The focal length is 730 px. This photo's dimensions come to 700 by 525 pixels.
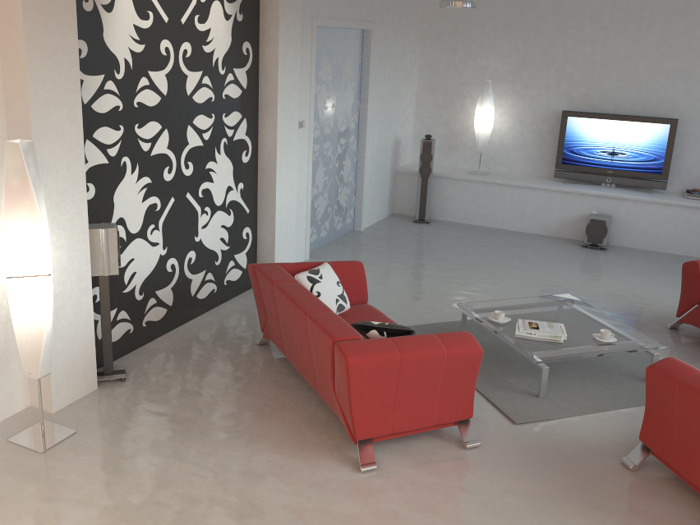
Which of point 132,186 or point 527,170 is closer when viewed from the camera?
point 132,186

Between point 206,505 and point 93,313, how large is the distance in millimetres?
1660

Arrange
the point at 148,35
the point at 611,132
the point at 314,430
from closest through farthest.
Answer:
the point at 314,430, the point at 148,35, the point at 611,132

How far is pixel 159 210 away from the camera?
556 centimetres

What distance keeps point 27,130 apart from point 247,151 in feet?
8.74

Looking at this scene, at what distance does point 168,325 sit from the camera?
19.4ft

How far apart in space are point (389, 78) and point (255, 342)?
190 inches

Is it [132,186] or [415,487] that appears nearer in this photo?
[415,487]

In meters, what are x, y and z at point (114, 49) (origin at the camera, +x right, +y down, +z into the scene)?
(-1.59, -1.43, 4.83)

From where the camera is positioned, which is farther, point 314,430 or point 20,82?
point 314,430

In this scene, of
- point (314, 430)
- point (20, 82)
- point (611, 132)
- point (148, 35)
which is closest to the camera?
point (20, 82)

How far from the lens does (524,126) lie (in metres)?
9.90

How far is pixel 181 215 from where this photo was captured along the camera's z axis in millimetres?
5819

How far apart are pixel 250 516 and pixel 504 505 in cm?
135

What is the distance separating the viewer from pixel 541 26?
31.1 ft

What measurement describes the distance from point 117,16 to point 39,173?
146cm

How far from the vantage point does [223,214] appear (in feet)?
21.0

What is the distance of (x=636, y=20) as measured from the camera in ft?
29.6

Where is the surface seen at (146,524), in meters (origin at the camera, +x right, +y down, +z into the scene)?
(-1.02, 1.31, 3.63)

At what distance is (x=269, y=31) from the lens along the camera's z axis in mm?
6379

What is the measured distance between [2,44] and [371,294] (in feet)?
13.2

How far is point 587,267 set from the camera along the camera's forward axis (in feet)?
27.1

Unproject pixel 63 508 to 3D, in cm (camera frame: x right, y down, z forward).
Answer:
(-147, 126, 372)
